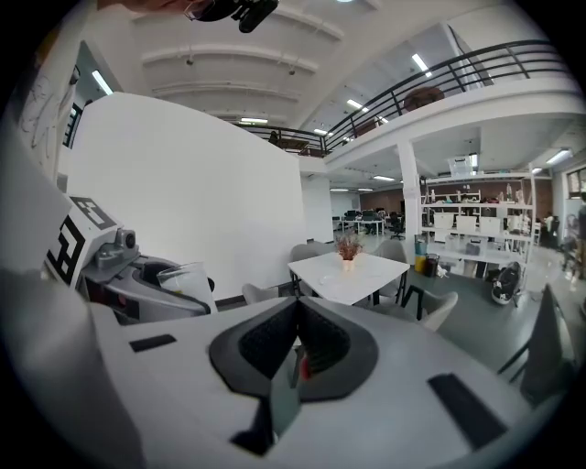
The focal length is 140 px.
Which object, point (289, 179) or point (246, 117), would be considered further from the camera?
point (246, 117)

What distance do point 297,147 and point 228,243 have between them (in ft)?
13.15

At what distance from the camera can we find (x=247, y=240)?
5.464 ft

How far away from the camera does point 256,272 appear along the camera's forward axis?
179.4cm

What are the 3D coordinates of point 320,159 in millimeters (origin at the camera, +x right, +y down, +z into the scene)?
(779, -2183, 4015)

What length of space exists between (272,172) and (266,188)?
0.798 ft

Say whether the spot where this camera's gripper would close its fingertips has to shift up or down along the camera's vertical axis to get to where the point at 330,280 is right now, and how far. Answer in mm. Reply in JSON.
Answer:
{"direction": "down", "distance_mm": 256}

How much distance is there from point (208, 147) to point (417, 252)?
3419 mm

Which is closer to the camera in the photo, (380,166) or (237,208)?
(237,208)

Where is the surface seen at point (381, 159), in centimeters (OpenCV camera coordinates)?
(254.8, -206.4, 344.4)

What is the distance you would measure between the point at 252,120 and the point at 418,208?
674.8cm

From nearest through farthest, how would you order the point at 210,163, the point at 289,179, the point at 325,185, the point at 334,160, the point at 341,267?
1. the point at 341,267
2. the point at 210,163
3. the point at 289,179
4. the point at 334,160
5. the point at 325,185

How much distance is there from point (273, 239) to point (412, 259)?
2.51 m

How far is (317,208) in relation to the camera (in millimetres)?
5509

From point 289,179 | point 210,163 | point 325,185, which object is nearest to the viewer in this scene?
point 210,163

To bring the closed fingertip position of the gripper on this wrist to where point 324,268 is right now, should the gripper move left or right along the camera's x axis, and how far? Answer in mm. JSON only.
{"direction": "right", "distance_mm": 224}

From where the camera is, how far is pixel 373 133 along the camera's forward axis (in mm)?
2337

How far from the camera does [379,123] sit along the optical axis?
2.48 m

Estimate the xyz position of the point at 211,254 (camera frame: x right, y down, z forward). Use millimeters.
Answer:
(-957, 282, 1443)

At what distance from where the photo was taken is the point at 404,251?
1146 mm

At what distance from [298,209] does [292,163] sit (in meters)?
0.72

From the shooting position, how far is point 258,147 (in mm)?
1643

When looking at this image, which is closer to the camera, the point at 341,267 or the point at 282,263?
the point at 341,267

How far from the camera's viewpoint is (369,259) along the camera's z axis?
103.1 centimetres

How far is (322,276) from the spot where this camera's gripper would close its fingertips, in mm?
821

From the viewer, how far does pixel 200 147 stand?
4.103 ft

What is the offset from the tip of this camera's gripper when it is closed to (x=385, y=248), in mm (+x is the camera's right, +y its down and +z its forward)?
(999, 157, 1257)
